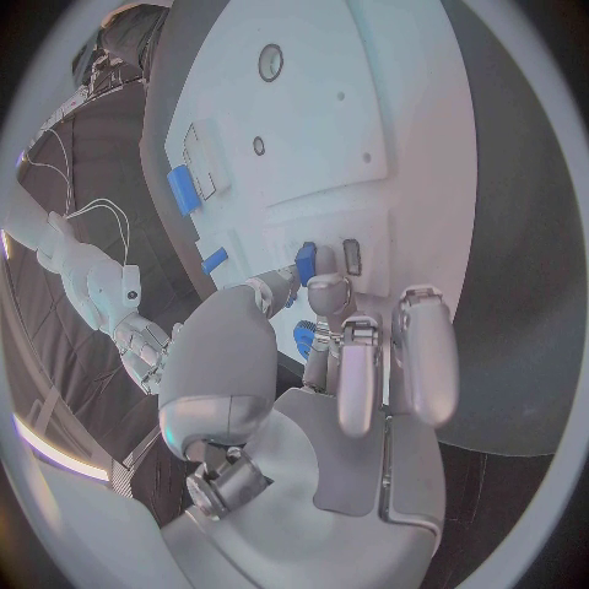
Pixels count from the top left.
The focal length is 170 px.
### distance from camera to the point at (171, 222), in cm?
about 40.8 centimetres

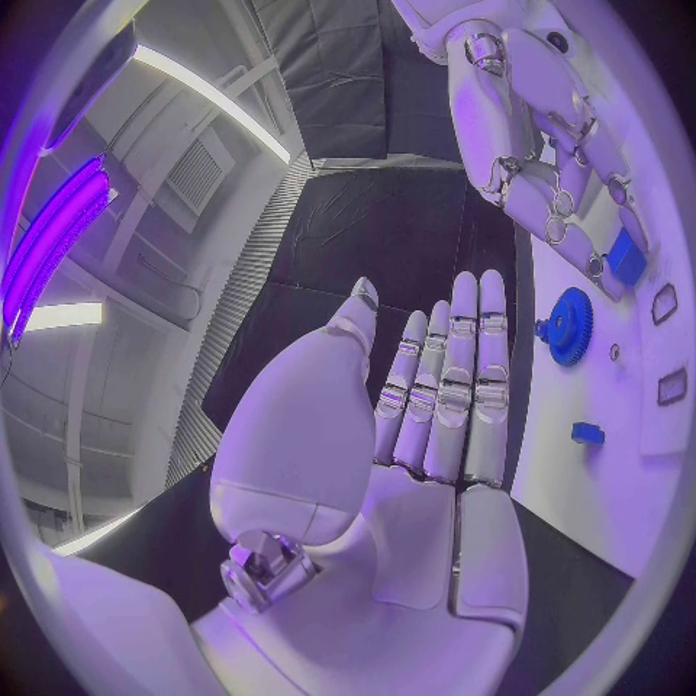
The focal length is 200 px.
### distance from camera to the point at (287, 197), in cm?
about 137.8 centimetres

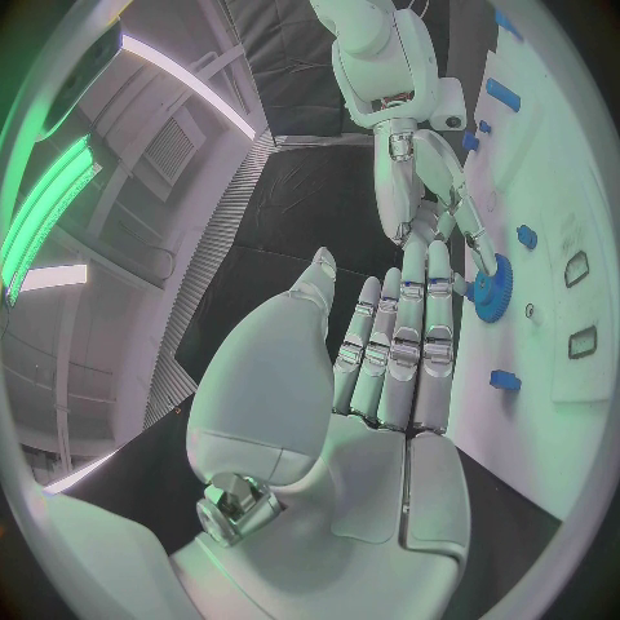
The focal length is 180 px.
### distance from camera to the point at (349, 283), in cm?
about 75.3 centimetres

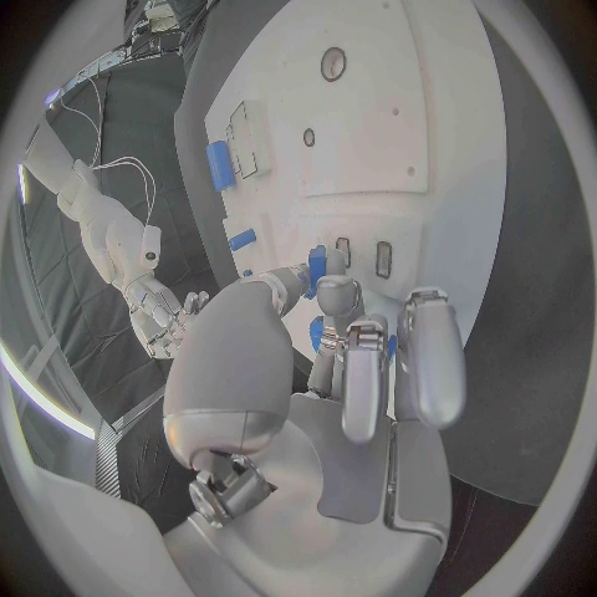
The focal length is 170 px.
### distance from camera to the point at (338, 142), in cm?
about 10.0 centimetres

